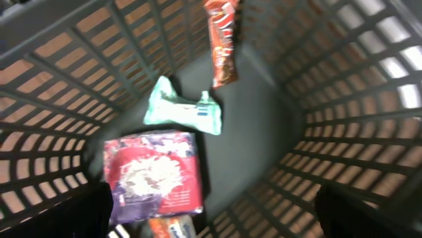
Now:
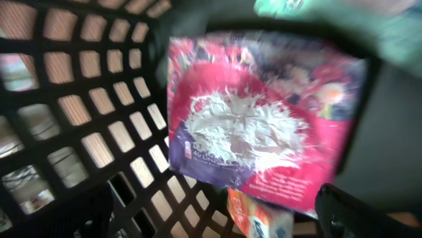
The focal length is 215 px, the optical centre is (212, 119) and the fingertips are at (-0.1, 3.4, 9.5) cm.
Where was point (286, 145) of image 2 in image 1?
[173, 174]
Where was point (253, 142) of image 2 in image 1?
[158, 178]
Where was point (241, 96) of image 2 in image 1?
[146, 158]
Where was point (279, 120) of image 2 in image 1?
[166, 164]
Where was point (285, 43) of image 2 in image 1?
[160, 132]
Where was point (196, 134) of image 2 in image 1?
[128, 183]
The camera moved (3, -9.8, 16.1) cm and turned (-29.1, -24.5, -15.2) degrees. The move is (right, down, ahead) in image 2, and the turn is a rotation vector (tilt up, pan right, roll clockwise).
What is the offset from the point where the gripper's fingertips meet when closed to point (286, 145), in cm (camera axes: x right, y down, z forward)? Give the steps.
Match in image 1: (173, 174)
Lens distortion: small
Without the rotation = (173, 174) rotated by (29.1, 24.5, 15.2) degrees = (269, 62)
Shift in y = 62 - 145 = -83 px
Pixels from centre = 62 - 119 = -57 px
Depth = (focal length * move down - pixels from centre * move ahead) / shift = (215 * (-9.8) - (-57) * 16.1) / (-83) = (-2107 - (-917.7)) / (-83) = -1189.3 / (-83) = 14.3 cm
Right of the camera = (x - centre x) * depth / focal length = (286 - 212) * 14.3 / 215 = 4.9 cm
Down from the camera = (y - centre y) * depth / focal length = (145 - 119) * 14.3 / 215 = 1.7 cm
Offset = (right, down, depth) - fingertips = (4.9, 1.7, 14.3) - (-0.1, 3.4, 9.5) = (5.0, -1.7, 4.8) cm
Between the fingers? no
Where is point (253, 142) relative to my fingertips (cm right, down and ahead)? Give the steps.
Match in image 1: (158, 178)
Lens distortion: small
Without the rotation = (158, 178) rotated by (29.1, 24.5, 15.2) degrees = (254, 62)
Shift in y = 62 - 142 = -80 px
Pixels from centre = 62 - 119 = -57 px
Depth = (focal length * move down - pixels from centre * move ahead) / shift = (215 * (-9.8) - (-57) * 16.1) / (-80) = (-2107 - (-917.7)) / (-80) = -1189.3 / (-80) = 14.9 cm
Right of the camera = (x - centre x) * depth / focal length = (253 - 212) * 14.9 / 215 = 2.8 cm
Down from the camera = (y - centre y) * depth / focal length = (142 - 119) * 14.9 / 215 = 1.6 cm
Offset = (right, down, depth) - fingertips = (2.8, 1.6, 14.9) - (-0.1, 3.4, 9.5) = (2.9, -1.8, 5.4) cm
Between the fingers? no
